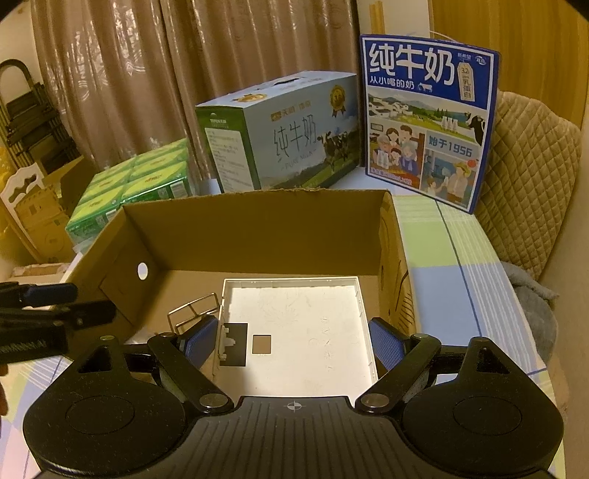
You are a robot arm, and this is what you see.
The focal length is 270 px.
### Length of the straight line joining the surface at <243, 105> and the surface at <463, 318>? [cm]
Roughly 37.5 cm

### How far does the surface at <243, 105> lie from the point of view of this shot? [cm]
Roughly 30.5 cm

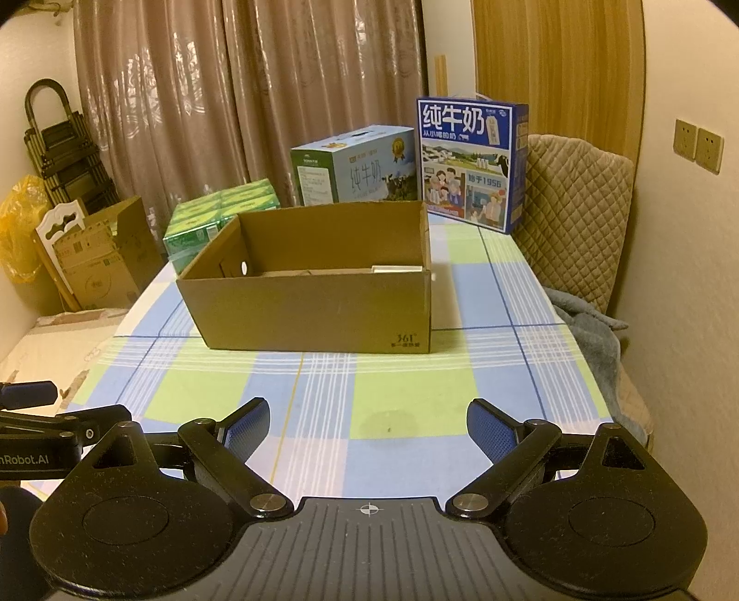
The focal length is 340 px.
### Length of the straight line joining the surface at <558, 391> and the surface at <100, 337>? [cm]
Roughly 137.7 cm

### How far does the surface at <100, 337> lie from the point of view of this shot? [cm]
Roughly 99.8 cm

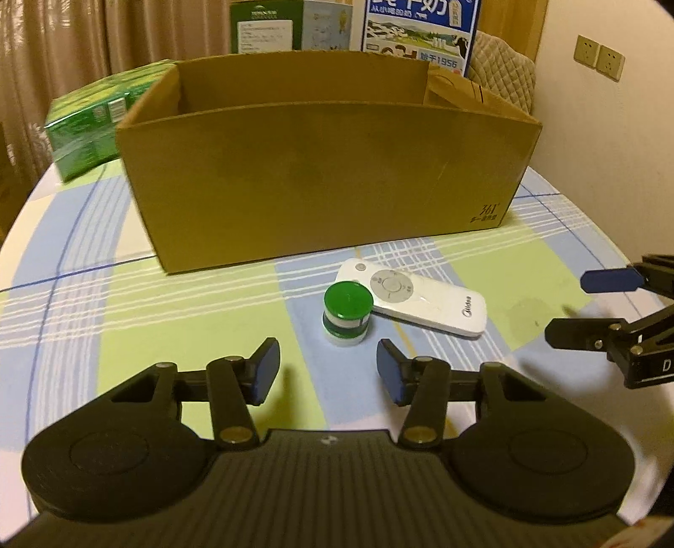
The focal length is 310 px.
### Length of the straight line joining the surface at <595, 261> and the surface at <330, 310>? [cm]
Roughly 34.5 cm

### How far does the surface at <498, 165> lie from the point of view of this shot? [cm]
Roughly 23.7 cm

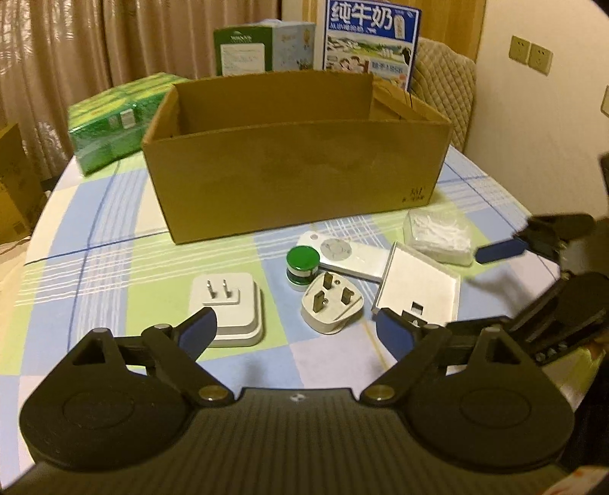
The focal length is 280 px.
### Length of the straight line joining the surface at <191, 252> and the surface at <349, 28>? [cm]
Roughly 61.1 cm

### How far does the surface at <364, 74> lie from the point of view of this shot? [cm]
Roughly 40.6 cm

